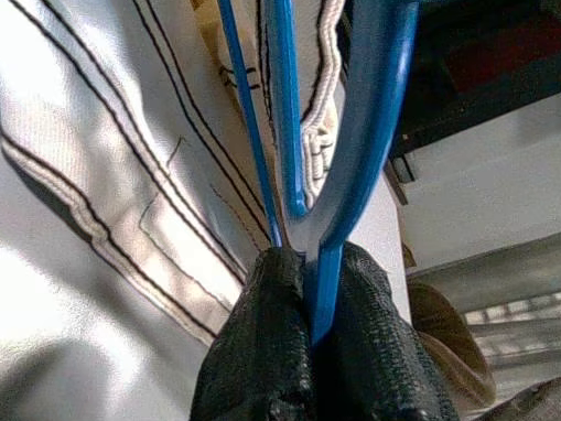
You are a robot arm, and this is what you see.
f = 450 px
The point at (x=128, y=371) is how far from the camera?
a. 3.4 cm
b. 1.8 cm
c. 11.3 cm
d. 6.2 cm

c

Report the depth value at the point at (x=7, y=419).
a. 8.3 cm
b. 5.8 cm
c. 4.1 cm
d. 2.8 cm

a

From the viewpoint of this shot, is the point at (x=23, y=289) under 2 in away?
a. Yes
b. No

b

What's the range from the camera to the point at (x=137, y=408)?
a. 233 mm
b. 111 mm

b

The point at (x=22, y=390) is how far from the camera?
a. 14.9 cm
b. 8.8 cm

b

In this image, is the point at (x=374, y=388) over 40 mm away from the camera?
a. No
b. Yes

b

